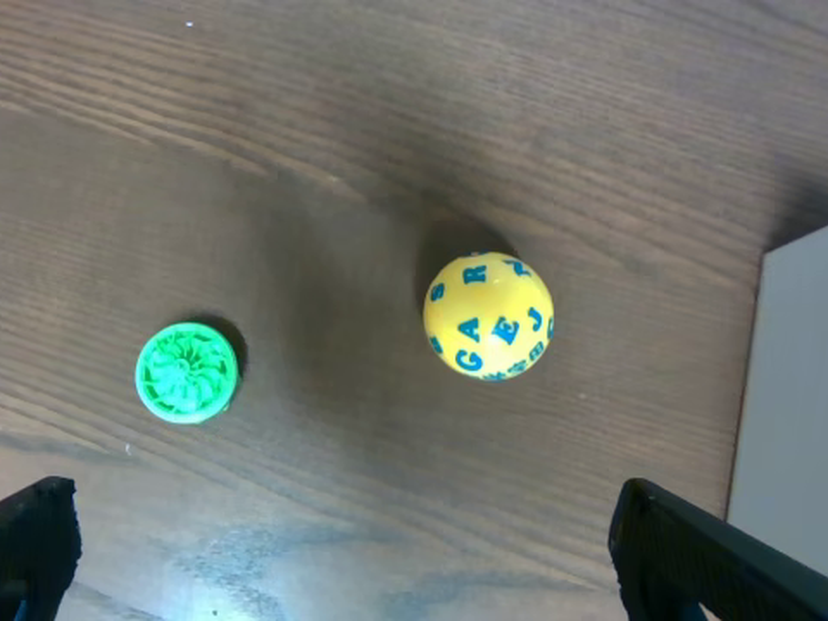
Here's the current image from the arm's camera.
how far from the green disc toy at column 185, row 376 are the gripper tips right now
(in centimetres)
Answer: 20.6
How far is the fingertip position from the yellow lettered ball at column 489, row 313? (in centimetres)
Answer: 18.4
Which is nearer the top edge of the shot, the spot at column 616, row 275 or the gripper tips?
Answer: the spot at column 616, row 275
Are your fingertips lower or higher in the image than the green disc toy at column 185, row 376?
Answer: lower
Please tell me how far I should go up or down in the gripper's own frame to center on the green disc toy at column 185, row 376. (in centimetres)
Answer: down: 8.4
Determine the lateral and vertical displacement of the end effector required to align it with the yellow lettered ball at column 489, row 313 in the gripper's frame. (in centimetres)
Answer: right: 7.1 / down: 4.4
